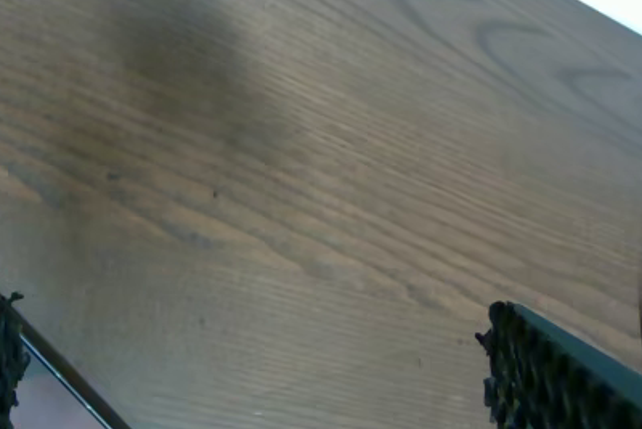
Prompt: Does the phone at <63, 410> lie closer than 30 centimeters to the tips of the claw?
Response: Yes

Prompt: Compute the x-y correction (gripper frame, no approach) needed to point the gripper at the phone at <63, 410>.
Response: Left: 10.2 centimeters, down: 15.9 centimeters

